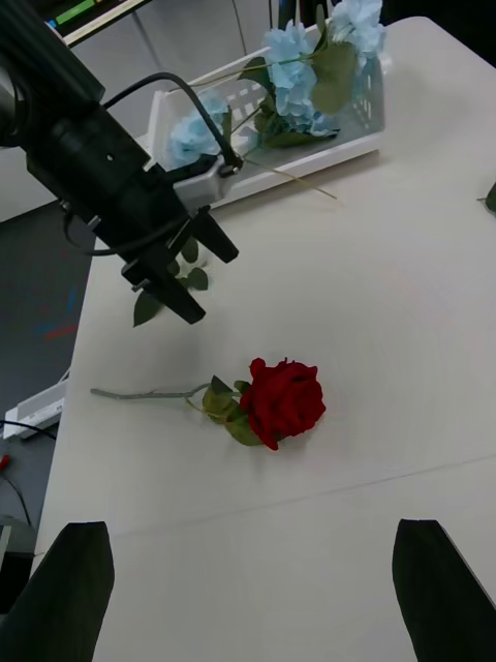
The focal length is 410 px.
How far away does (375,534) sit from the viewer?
329mm

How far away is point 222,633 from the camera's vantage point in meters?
0.327

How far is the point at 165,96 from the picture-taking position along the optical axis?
0.756 m

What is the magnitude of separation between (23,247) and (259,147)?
7.917ft

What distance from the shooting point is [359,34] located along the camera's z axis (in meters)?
0.527

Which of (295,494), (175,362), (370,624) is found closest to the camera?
(370,624)

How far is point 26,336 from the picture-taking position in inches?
80.28

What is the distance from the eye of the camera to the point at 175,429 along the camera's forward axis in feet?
1.500

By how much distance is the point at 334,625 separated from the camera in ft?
1.000

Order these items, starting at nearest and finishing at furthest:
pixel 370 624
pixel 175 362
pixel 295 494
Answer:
pixel 370 624 → pixel 295 494 → pixel 175 362

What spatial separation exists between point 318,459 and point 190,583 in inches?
6.24

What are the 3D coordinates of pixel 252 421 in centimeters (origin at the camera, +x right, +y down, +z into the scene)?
(0.9, 8.4, 38.3)

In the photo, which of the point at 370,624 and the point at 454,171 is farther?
the point at 454,171

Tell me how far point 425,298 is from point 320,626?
32.4 cm

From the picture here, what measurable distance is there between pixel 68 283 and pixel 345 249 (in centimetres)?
198.7

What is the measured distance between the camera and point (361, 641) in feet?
0.963

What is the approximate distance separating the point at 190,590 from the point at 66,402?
0.300 meters

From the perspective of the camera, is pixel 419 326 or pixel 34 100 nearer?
pixel 34 100

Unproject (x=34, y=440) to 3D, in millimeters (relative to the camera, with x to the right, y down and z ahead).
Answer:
(-816, 423, 1583)

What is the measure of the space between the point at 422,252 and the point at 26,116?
1.385 ft

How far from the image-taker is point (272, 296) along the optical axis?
0.520m

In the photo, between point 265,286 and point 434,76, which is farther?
point 434,76

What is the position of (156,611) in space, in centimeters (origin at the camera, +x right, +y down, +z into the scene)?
(-7.6, 24.7, 35.5)
